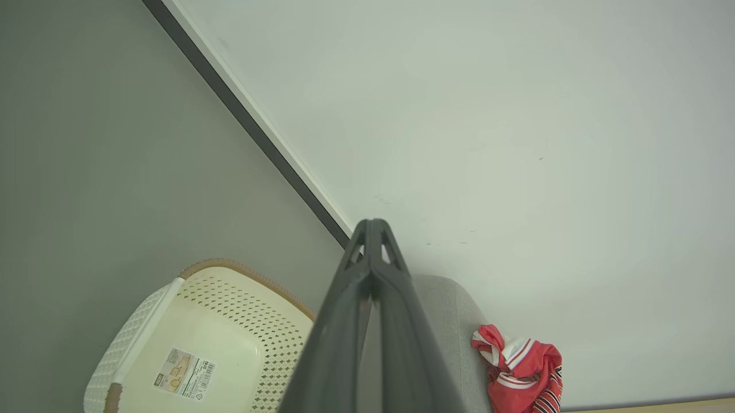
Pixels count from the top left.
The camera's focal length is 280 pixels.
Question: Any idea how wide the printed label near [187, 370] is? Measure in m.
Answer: Roughly 0.079 metres.

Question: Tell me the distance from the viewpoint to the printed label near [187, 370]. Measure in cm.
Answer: Somewhere near 44.3 centimetres.

